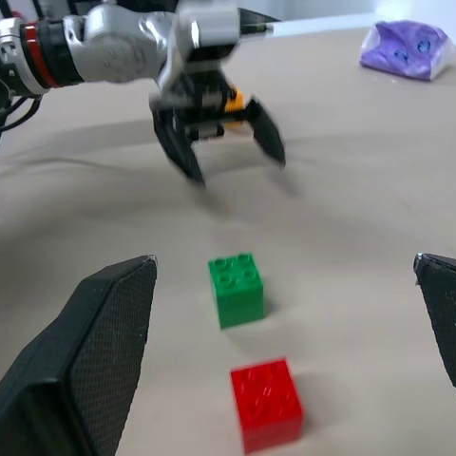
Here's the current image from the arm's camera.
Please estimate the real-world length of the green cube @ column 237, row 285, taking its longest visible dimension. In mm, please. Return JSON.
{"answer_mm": 44}
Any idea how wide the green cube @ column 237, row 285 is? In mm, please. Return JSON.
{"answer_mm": 31}
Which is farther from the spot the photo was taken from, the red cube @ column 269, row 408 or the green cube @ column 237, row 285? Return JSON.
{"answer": "green cube"}
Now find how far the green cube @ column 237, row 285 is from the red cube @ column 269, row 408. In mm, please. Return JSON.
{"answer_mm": 78}
